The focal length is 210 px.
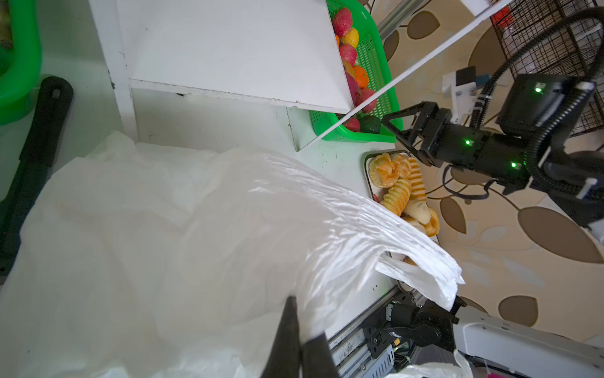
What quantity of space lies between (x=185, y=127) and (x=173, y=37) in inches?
6.47

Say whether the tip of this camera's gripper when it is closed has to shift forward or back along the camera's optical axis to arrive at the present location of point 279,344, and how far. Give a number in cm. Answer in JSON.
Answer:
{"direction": "back", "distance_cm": 2.7}

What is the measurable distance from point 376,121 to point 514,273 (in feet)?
1.731

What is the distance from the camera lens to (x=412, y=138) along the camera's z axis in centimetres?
33.2

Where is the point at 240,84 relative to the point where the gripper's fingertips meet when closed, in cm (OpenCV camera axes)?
(-6.5, -15.6, 13.3)

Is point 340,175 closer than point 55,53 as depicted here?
No

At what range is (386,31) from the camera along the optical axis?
722 millimetres

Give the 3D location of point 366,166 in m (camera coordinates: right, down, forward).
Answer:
(0.172, -0.056, 0.563)

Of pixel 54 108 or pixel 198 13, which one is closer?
pixel 198 13

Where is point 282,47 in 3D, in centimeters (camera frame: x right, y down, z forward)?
(-2.5, -17.2, 27.4)

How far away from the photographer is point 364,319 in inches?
17.97

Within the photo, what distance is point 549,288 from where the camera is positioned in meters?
0.513

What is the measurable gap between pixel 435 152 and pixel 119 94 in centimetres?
39.5

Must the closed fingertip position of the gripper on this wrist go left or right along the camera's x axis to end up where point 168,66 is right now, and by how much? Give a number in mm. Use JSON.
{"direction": "left", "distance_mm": 119}

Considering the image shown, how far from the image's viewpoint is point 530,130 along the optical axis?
0.809 ft

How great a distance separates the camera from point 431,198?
0.697 meters

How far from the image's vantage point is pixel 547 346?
281mm

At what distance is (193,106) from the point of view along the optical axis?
1.170 feet

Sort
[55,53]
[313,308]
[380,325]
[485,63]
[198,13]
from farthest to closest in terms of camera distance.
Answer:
[485,63], [380,325], [55,53], [198,13], [313,308]

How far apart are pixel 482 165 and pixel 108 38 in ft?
1.326

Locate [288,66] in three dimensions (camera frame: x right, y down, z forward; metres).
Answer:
(-0.016, -0.148, 0.273)

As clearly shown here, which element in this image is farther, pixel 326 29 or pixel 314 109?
pixel 326 29

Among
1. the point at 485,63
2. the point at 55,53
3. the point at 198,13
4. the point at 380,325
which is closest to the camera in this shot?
the point at 198,13

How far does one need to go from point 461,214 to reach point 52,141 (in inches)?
34.51

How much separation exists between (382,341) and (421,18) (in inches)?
33.51

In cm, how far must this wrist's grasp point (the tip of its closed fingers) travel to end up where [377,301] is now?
47.8

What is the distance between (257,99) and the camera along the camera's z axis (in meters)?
0.240
